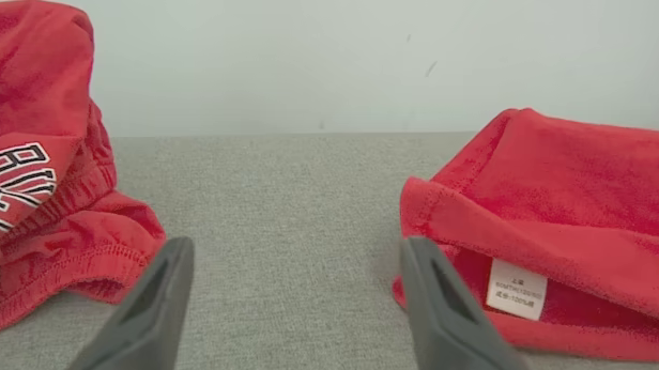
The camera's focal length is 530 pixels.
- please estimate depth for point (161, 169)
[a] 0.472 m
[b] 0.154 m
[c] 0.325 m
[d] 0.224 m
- c
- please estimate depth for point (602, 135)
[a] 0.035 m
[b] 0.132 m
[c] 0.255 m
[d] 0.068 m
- c
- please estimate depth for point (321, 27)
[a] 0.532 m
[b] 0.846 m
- a
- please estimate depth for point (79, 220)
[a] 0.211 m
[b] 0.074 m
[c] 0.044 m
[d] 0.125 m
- a
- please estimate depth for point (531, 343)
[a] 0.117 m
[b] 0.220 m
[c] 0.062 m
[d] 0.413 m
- b
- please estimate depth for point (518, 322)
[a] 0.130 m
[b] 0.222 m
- b
